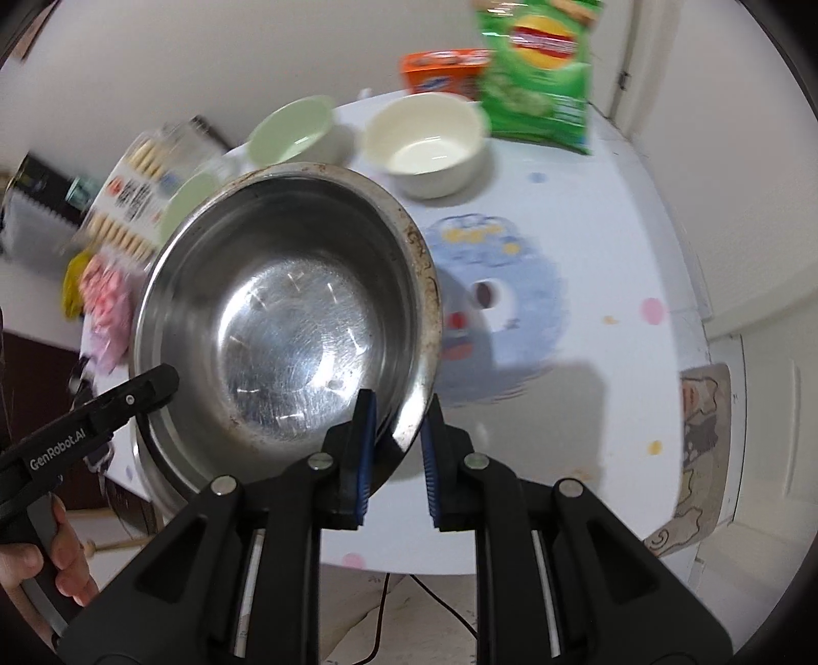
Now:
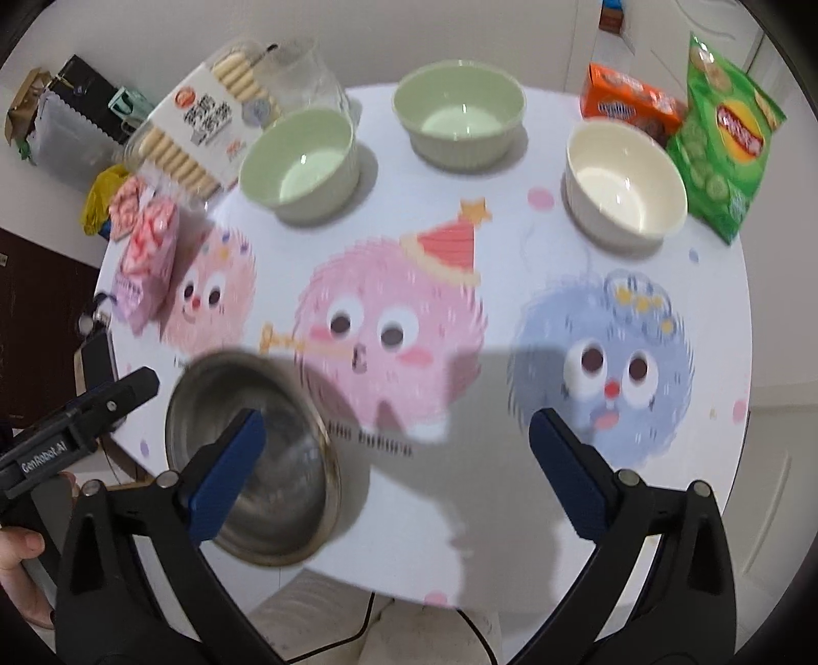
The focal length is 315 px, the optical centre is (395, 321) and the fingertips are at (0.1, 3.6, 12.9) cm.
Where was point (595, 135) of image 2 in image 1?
[391, 116]
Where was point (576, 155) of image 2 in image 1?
[379, 142]
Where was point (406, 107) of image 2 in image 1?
[258, 156]
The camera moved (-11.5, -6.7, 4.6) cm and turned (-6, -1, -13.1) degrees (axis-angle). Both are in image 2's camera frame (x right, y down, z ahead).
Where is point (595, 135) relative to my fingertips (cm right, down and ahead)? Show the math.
Match in image 1: (391, 116)
Lens distortion: too large to triangulate
Depth: about 19.2 cm
Right of the camera: about 16.9 cm
Down from the camera: about -15.8 cm
From the fingertips = (right, down, depth) - fingertips = (16.9, -15.8, 19.2) - (0.1, 3.6, 12.9) = (16.8, -19.4, 6.3) cm
Is that point where the fingertips would close? no
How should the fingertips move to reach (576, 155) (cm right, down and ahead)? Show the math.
Match in image 1: (379, 142)
Lens distortion: too large to triangulate
Depth: about 20.8 cm
Right of the camera: about 15.4 cm
Down from the camera: about -14.2 cm
From the fingertips = (right, down, depth) - fingertips = (15.4, -14.2, 20.8) - (0.1, 3.6, 12.9) = (15.3, -17.8, 7.9) cm
Is that point where the fingertips would close? no
